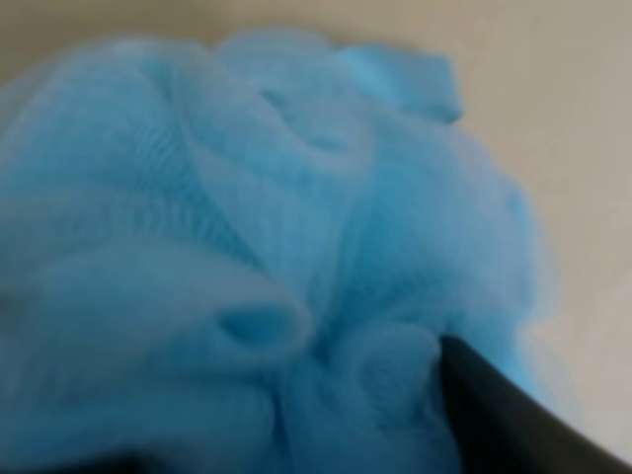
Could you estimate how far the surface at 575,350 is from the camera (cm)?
about 19.3 cm
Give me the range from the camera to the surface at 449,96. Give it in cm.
about 17.6 cm
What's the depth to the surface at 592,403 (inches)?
about 7.7 in
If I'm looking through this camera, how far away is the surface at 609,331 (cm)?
about 19.5 cm
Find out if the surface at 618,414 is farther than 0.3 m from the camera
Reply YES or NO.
NO
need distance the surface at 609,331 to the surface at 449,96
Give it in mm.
about 91 mm
